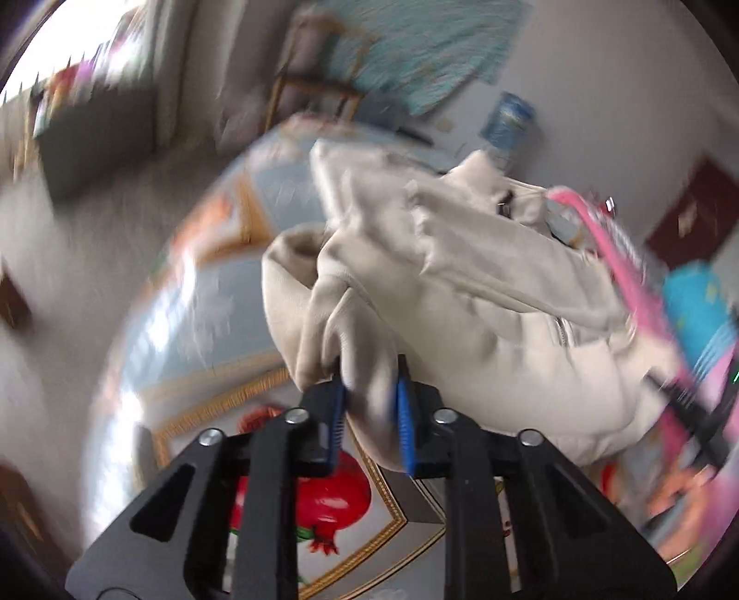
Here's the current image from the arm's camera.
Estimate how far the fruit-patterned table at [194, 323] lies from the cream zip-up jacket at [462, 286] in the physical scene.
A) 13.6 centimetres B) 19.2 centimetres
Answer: B) 19.2 centimetres
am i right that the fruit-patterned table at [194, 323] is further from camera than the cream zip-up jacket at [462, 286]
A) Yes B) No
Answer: B) No
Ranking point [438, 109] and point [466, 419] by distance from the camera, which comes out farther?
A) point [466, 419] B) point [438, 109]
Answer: B) point [438, 109]
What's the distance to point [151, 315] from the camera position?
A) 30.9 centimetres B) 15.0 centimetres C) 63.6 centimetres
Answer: B) 15.0 centimetres
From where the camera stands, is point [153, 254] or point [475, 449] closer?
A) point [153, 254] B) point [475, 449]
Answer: B) point [475, 449]
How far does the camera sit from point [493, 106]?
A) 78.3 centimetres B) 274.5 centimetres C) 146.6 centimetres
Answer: C) 146.6 centimetres
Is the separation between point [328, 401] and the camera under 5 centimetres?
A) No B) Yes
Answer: A) No
